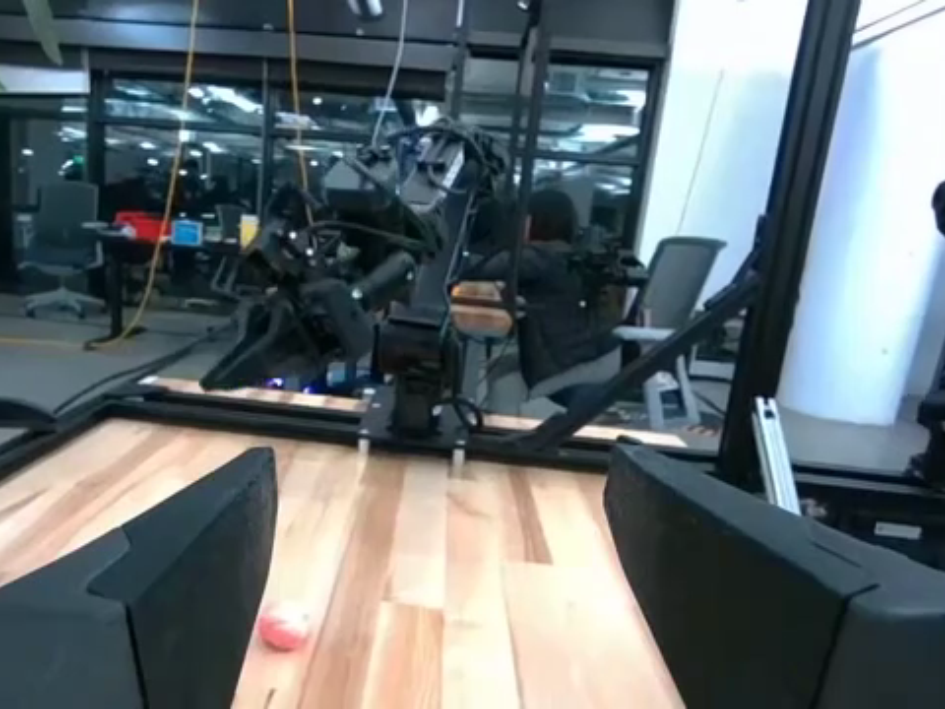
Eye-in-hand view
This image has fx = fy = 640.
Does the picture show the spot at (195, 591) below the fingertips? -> Yes.
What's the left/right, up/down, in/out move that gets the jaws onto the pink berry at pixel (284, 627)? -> Left by 7.2 centimetres, then down by 24.5 centimetres, then forward by 22.9 centimetres.
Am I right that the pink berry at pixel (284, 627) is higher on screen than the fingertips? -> No.
